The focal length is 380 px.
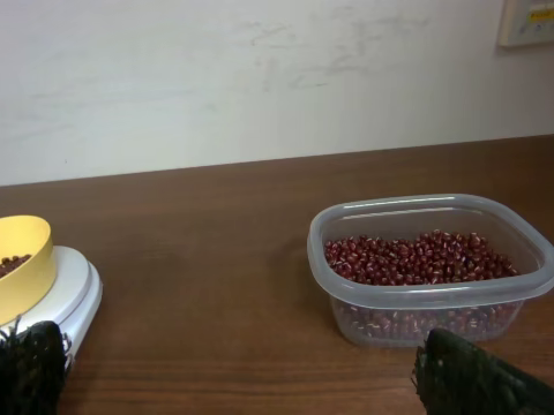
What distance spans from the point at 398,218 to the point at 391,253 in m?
0.032

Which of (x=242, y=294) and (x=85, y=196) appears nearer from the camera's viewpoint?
(x=242, y=294)

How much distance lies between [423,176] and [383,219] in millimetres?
228

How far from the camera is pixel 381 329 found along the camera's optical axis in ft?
0.890

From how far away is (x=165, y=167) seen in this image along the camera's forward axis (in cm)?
62.6

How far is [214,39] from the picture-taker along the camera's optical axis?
0.531 metres

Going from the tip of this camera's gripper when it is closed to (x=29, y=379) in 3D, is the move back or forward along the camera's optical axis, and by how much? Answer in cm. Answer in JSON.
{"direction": "back", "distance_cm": 1.8}

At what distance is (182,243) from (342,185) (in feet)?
0.769

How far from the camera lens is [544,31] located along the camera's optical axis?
21.04 inches

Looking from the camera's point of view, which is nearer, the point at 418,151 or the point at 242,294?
the point at 242,294

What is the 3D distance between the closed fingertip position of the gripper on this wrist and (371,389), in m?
0.207

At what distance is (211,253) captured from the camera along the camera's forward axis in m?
0.414

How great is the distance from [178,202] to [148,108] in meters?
0.169

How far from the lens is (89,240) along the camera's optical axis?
1.488 feet

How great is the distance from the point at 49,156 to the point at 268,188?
1.269 feet

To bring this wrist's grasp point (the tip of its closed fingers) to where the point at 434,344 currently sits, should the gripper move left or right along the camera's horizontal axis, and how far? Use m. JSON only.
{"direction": "right", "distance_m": 0.046}

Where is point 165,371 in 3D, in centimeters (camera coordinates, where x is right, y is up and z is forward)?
(-8.7, -12.8, 28.4)

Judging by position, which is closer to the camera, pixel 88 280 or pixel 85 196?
pixel 88 280

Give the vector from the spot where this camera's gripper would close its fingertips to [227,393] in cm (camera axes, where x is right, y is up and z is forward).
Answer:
(-2.7, -9.9, 17.1)

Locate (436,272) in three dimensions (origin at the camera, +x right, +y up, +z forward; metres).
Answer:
(0.127, -0.052, 0.310)

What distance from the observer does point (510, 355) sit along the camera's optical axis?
281 mm

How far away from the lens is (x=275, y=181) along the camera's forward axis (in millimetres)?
554

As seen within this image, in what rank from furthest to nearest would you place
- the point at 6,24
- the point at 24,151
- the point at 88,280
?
the point at 24,151 → the point at 6,24 → the point at 88,280

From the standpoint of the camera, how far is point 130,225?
0.480 m

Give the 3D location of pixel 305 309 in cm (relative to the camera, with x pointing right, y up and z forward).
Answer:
(2.4, -9.0, 33.3)

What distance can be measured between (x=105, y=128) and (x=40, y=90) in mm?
111

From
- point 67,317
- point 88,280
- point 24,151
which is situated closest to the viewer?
point 67,317
